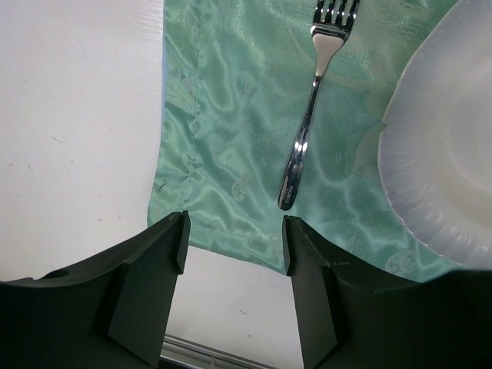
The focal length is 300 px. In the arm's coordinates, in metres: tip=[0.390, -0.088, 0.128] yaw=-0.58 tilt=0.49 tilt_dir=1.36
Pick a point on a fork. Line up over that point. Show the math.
Fork: pixel (334, 21)
Going straight down, the gripper lands at: (264, 153)
Offset right in the picture ≈ 0.043 m
Offset up in the picture ≈ 0.094 m
Picture right, in the arm's axes = (cos(yaw), sin(yaw)) = (cos(-0.58), sin(-0.58)) = (0.836, -0.548)
Picture up, in the arm's axes = (-sin(yaw), cos(yaw)) = (0.548, 0.836)
Move = offset right × picture right + offset up × picture up = 0.043 × (0.836, -0.548) + 0.094 × (0.548, 0.836) = (0.087, 0.055) m
Target = tip + move = (0.390, -0.088) + (0.087, 0.055) = (0.477, -0.033) m
Distance to move = √(0.087² + 0.055²) = 0.103 m
Lined up before moving (within 0.02 m)? 0.103 ≥ 0.02, so no
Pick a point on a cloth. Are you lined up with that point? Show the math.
Cloth: pixel (240, 58)
Going straight down, the gripper lands at: (264, 153)
Offset right in the picture ≈ -0.019 m
Offset up in the picture ≈ 0.071 m
Picture right, in the arm's axes = (cos(yaw), sin(yaw)) = (cos(-0.58), sin(-0.58)) = (0.836, -0.548)
Picture up, in the arm's axes = (-sin(yaw), cos(yaw)) = (0.548, 0.836)
Move = offset right × picture right + offset up × picture up = -0.019 × (0.836, -0.548) + 0.071 × (0.548, 0.836) = (0.023, 0.070) m
Target = tip + move = (0.390, -0.088) + (0.023, 0.070) = (0.413, -0.018) m
Distance to move = √(0.023² + 0.070²) = 0.074 m
Lined up (within 0.02 m)? 0.074 ≥ 0.02, so no
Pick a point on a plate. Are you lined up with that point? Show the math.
Plate: pixel (436, 138)
Going straight down, the gripper lands at: (264, 153)
Offset right in the picture ≈ 0.120 m
Offset up in the picture ≈ 0.023 m
Picture right, in the arm's axes = (cos(yaw), sin(yaw)) = (cos(-0.58), sin(-0.58)) = (0.836, -0.548)
Picture up, in the arm's axes = (-sin(yaw), cos(yaw)) = (0.548, 0.836)
Move = offset right × picture right + offset up × picture up = 0.120 × (0.836, -0.548) + 0.023 × (0.548, 0.836) = (0.113, -0.047) m
Target = tip + move = (0.390, -0.088) + (0.113, -0.047) = (0.503, -0.135) m
Distance to move = √(0.113² + (-0.047)²) = 0.122 m
Lined up (within 0.02 m)? 0.122 ≥ 0.02, so no
